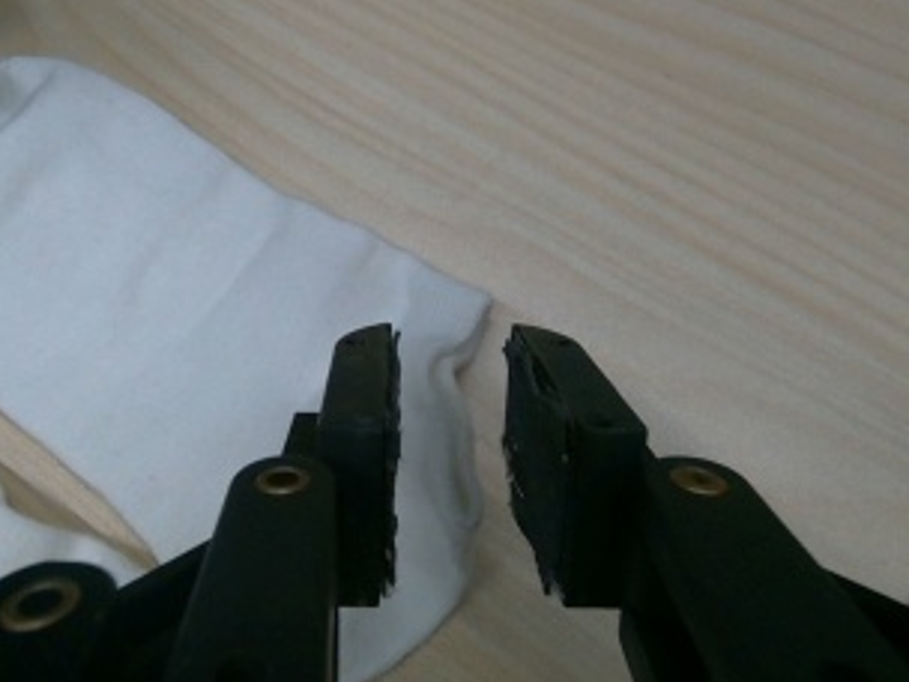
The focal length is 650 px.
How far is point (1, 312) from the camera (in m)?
0.157
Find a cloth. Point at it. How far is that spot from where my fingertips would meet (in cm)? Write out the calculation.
Where the fingertips would meet: pixel (445, 375), depth ~ 11.2 cm
Cloth: pixel (127, 288), depth ~ 15.8 cm
Ahead = object depth - fingertip depth = 15.8 - 11.2 = 4.6 cm
Right of the fingertips ~ -7.4 cm
Down from the fingertips ~ -1.8 cm
Straight-line distance = sqrt(ahead**2 + right**2 + down**2) = sqrt(4.6**2 + (-7.4)**2 + (-1.8)**2) = 8.9 cm
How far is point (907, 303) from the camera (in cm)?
14.8
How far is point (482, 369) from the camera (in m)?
0.144
